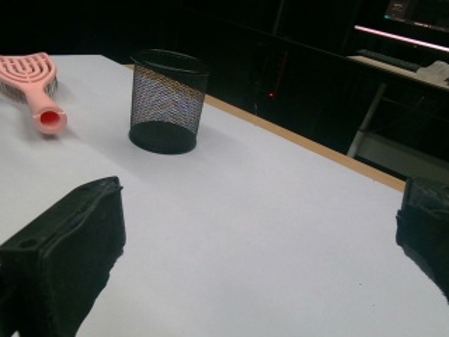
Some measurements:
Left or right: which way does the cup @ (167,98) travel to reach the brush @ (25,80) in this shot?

left

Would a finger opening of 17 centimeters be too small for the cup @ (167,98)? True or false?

False.

